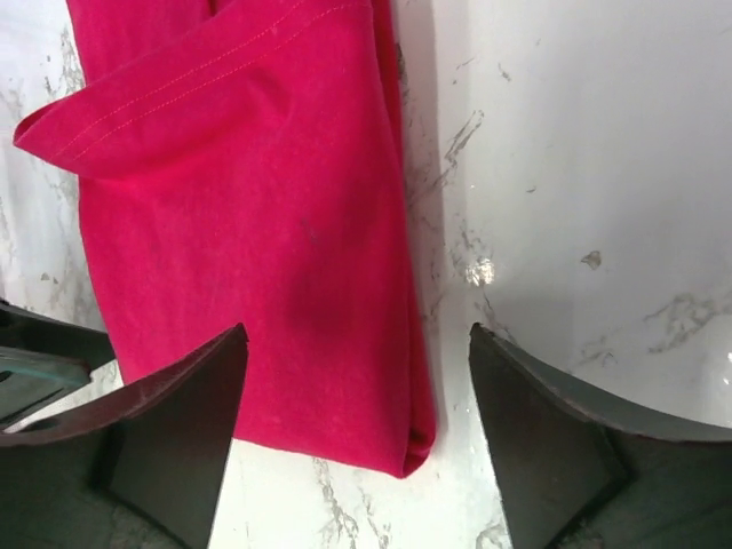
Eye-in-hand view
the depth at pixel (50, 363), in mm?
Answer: roughly 231 millimeters
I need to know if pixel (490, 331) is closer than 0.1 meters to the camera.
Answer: no
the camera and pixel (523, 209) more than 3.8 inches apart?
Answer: yes
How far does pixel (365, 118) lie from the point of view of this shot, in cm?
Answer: roughly 14.7 centimeters
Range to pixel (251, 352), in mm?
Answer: roughly 184 millimeters
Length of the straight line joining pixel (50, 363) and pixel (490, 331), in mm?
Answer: roughly 223 millimeters
